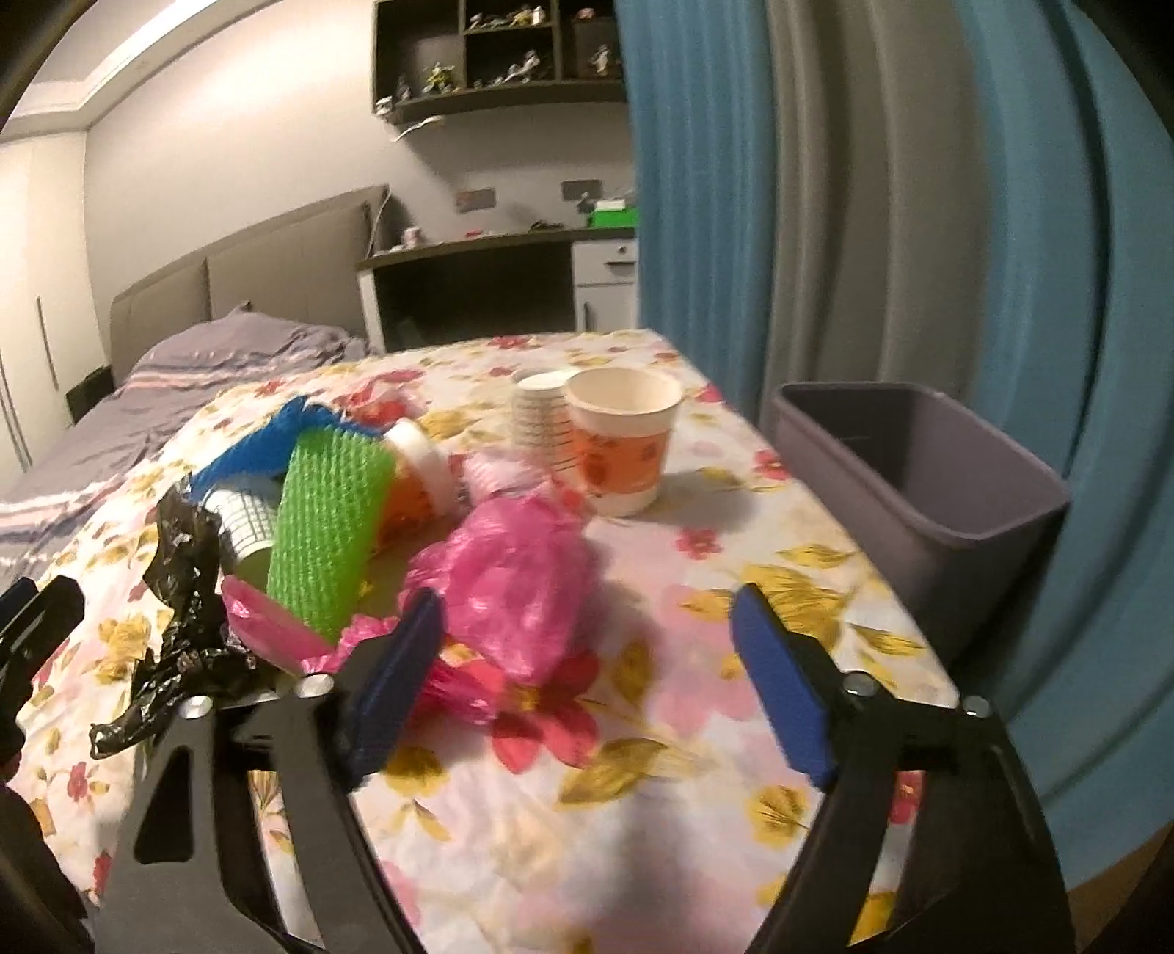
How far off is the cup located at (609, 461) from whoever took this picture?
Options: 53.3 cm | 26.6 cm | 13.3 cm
26.6 cm
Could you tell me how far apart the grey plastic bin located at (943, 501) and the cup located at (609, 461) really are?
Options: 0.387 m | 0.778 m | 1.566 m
0.387 m
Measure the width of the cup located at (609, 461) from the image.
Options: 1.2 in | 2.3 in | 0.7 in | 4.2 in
2.3 in
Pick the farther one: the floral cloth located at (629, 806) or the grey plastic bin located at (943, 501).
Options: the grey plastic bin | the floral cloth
the grey plastic bin
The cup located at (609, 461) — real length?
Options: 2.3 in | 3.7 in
3.7 in
